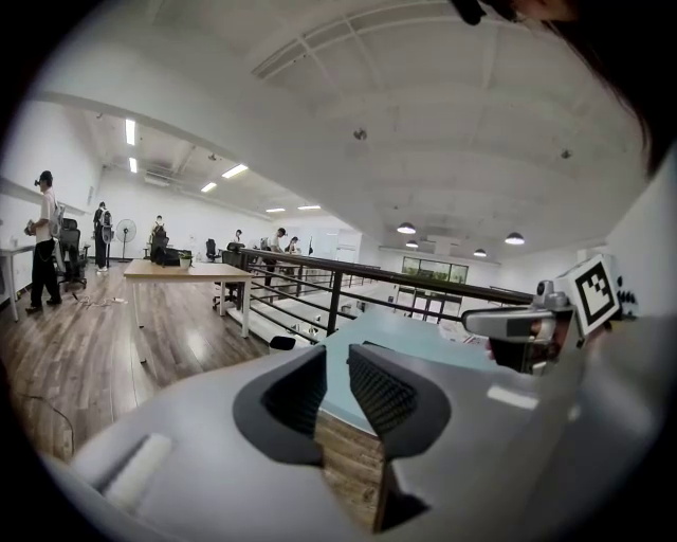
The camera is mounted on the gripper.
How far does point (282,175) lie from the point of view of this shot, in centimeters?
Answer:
215.4
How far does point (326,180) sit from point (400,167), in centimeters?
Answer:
168.2
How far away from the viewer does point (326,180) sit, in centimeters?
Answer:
289.2
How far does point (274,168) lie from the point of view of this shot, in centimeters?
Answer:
200.4
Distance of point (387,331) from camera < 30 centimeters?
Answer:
No.
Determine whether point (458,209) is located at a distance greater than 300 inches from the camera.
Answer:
No.
